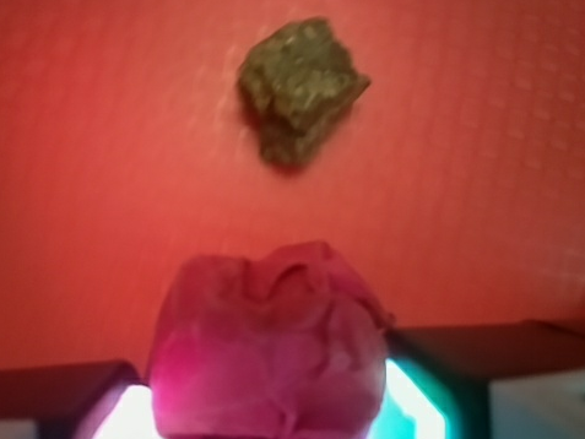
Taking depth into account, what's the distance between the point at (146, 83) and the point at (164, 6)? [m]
Roughly 0.025 metres.
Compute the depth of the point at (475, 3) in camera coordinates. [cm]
13.2 centimetres.
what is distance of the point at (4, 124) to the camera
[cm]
The camera is 11.7 centimetres from the point at (4, 124).
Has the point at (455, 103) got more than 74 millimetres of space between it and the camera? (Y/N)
Y
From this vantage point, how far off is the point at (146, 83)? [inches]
Roughly 4.8 inches from the viewpoint.
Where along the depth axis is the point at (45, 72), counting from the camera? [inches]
Maybe 4.6 inches.
